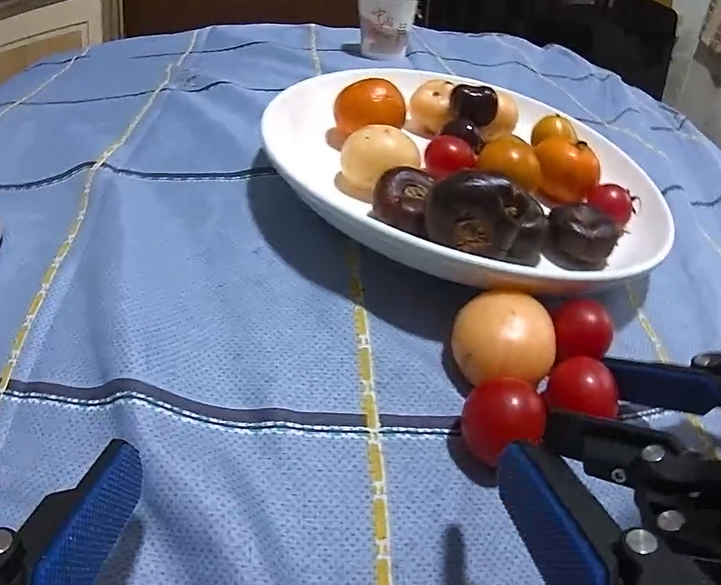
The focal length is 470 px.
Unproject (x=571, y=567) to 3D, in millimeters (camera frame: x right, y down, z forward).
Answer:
(41, 51, 70)

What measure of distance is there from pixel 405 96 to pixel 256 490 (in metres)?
0.31

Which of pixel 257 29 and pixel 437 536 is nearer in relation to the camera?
pixel 437 536

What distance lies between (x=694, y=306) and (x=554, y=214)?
0.371ft

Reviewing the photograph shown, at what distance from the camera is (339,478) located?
0.14m

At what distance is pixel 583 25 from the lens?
1211 mm

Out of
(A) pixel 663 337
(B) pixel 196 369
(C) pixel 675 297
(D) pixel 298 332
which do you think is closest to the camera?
(B) pixel 196 369

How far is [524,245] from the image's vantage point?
21.1 centimetres

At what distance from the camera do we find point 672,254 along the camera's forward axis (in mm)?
265

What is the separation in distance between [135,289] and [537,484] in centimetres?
17.5

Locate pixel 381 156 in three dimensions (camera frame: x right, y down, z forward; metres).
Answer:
(0.012, -0.070, 0.233)

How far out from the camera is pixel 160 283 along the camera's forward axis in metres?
0.20

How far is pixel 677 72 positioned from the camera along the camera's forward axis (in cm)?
135.8

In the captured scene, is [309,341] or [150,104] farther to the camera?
[150,104]

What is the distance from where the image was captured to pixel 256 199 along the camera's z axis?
254 mm

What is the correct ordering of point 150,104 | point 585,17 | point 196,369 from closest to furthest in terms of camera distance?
point 196,369 → point 150,104 → point 585,17

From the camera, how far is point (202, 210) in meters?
0.24

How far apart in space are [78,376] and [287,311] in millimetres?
91

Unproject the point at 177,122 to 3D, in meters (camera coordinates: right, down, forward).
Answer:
(-0.138, -0.133, 0.323)

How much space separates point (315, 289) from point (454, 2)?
1.29 metres

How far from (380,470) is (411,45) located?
55.9 centimetres

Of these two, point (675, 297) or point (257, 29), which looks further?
point (257, 29)

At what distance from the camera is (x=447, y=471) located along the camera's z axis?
0.15 metres
